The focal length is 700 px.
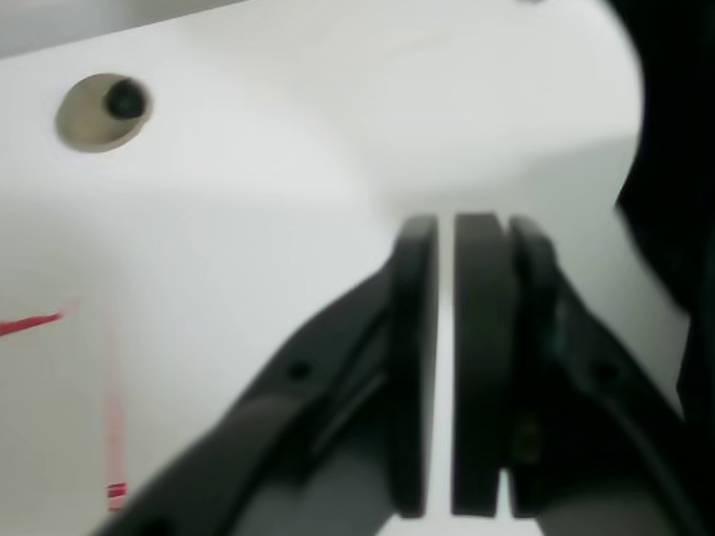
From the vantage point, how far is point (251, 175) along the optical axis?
464 millimetres

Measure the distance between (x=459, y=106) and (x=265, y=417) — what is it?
401mm

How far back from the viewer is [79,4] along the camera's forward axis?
1.946ft

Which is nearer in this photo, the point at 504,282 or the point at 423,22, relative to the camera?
the point at 504,282

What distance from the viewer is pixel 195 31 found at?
1.772 feet

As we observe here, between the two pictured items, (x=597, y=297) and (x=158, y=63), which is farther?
(x=158, y=63)

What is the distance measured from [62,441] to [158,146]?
19.7 cm

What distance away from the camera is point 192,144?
19.20 inches

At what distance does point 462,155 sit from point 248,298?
0.155 m

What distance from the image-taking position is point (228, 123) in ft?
1.608

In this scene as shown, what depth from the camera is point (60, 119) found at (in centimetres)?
52.2

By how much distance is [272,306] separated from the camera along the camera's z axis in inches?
16.33

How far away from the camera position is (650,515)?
0.064 metres

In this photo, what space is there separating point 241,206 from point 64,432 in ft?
0.533

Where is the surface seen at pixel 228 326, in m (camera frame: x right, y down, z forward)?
(-0.071, 0.034, 0.416)

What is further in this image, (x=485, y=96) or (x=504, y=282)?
(x=485, y=96)

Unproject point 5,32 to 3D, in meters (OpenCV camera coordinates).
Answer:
(-0.273, -0.185, 0.613)
